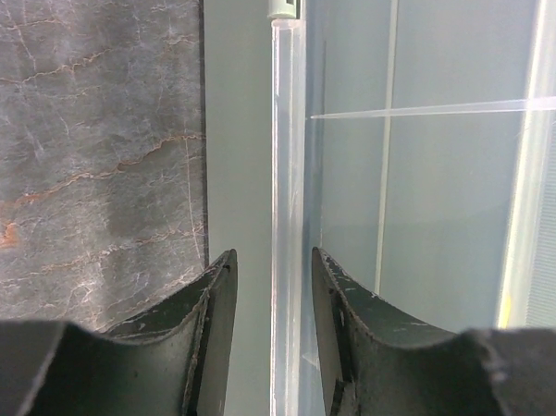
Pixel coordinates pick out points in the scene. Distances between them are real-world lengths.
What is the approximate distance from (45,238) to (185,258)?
0.084 meters

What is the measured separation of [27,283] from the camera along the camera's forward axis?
193 mm

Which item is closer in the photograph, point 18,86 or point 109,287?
point 18,86

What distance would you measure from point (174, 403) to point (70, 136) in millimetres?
180

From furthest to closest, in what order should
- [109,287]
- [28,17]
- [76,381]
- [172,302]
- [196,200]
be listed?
[196,200] > [109,287] > [28,17] > [172,302] > [76,381]

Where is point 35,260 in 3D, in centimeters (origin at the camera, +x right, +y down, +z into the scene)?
(-13.1, 2.8, 19.4)

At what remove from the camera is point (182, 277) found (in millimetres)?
250

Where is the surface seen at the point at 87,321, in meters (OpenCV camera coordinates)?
(-0.114, 0.068, 0.215)

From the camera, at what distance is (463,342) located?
0.034 metres

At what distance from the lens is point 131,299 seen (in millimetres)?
230

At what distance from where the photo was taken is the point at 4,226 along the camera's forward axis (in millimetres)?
183

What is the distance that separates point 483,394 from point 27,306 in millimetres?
227

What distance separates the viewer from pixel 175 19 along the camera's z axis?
0.222 metres

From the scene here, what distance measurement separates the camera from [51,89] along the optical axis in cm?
18.8

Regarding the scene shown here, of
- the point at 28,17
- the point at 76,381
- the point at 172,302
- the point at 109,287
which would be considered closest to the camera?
the point at 76,381

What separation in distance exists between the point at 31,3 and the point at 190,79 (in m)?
0.087

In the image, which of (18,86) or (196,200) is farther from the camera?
(196,200)

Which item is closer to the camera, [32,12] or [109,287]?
[32,12]

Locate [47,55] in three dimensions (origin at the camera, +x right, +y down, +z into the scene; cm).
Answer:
(-11.8, -7.8, 18.5)

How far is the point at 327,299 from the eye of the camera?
0.101m

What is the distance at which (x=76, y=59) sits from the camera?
0.193 m

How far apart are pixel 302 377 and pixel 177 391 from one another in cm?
12.1
